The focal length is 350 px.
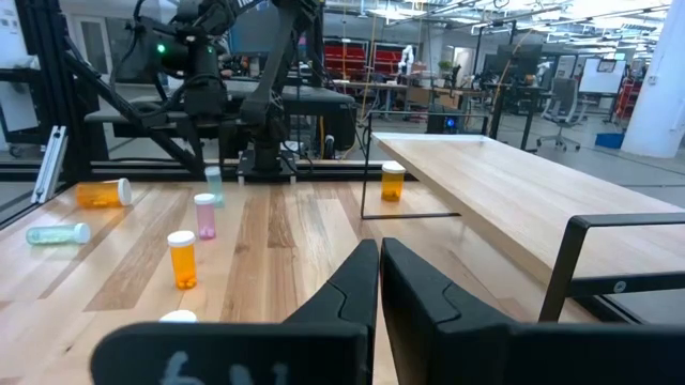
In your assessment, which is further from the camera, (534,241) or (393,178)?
(393,178)

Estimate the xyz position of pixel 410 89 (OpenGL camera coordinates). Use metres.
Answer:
(0.708, 1.177, -3.876)

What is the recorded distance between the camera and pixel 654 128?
3793mm

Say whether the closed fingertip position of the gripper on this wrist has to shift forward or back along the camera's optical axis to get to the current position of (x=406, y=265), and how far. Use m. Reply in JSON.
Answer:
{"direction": "back", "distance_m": 0.026}

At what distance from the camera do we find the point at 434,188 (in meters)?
0.335

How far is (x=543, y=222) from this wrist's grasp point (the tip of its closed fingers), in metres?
0.193

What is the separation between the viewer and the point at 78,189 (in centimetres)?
54.9

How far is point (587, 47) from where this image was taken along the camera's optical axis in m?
4.013

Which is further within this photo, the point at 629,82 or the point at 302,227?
the point at 629,82

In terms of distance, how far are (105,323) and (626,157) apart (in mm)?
5204

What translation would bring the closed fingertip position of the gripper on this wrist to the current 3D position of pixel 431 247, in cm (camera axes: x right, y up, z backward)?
(11.4, -6.0, -40.3)

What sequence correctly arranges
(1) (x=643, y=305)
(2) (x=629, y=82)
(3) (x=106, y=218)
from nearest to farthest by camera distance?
(1) (x=643, y=305) → (3) (x=106, y=218) → (2) (x=629, y=82)

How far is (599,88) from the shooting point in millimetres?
3990

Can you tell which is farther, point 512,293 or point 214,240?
point 214,240

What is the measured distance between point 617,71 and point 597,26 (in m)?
0.559

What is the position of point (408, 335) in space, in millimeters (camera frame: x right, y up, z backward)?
(13, -30, -74)

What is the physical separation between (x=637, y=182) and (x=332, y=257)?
150.27 inches

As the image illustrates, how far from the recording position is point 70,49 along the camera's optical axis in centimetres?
58.9

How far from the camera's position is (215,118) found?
549mm

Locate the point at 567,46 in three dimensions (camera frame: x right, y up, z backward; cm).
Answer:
(258.2, 173.4, -401.6)

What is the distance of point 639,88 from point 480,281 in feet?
16.390

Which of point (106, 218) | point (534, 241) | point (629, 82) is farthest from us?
point (629, 82)

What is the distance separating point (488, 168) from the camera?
387 millimetres

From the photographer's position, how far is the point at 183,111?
21.42 inches

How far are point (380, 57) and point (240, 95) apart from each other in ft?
10.306

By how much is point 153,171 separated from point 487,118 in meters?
3.834

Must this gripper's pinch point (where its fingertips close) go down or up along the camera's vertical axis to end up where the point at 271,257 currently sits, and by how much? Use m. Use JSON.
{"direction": "down", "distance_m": 0.065}
